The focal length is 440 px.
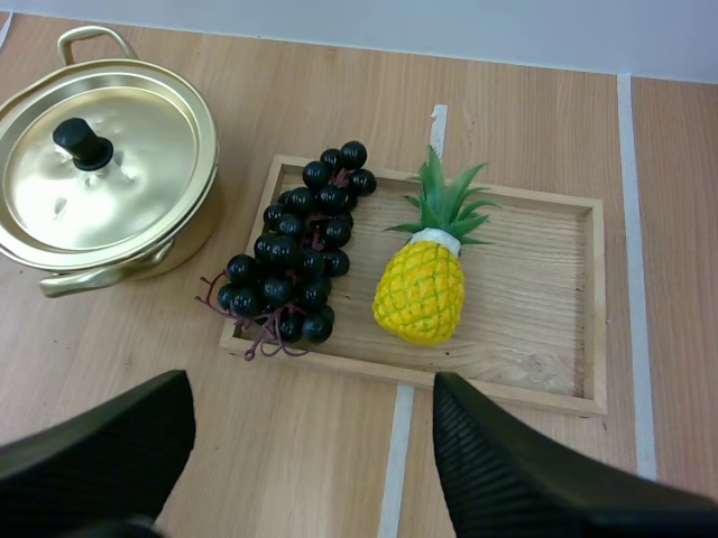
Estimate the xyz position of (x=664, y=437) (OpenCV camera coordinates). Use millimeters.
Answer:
(205, 112, 293)

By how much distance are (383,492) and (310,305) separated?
0.134 m

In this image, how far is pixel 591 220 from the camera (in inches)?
12.87

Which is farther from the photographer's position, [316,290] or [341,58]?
[341,58]

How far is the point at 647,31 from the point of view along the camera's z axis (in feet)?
1.176

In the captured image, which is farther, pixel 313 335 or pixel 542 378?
pixel 542 378

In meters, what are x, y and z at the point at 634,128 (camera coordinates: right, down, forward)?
(0.238, -0.128, 0.379)

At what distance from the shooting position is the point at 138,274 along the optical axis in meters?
0.278

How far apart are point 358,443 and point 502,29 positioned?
363 millimetres

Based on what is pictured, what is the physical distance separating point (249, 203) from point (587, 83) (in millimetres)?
325

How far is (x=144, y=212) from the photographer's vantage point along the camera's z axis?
11.19 inches

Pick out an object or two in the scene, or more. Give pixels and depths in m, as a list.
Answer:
- black knob (82, 142): 0.274 m
- yellow toy pineapple (431, 271): 0.270 m
- gold pot (101, 168): 0.290 m
- wooden tray (540, 290): 0.323 m

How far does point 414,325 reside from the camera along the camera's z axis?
26.5 cm

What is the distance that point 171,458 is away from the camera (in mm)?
104

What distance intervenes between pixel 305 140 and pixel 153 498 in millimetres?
335

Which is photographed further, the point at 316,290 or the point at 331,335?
the point at 331,335

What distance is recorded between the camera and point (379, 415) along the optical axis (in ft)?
0.997

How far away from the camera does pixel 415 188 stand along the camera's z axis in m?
0.348
